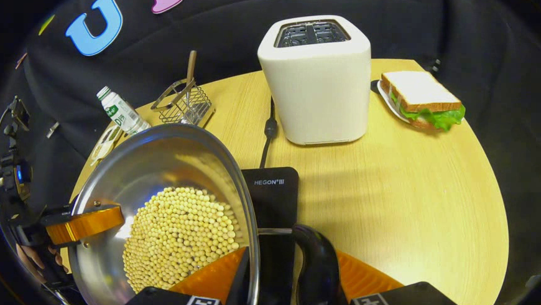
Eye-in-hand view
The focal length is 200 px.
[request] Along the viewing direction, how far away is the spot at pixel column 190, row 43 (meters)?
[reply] Approximately 0.544 m
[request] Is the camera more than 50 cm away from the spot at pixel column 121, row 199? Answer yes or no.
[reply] No
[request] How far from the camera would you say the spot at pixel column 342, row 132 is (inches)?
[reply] Approximately 10.2 in
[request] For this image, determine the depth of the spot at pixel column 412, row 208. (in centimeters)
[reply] Approximately 18.8 cm
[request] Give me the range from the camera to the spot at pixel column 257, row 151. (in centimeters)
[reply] Approximately 32.2 cm
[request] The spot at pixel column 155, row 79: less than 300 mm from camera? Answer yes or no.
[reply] No
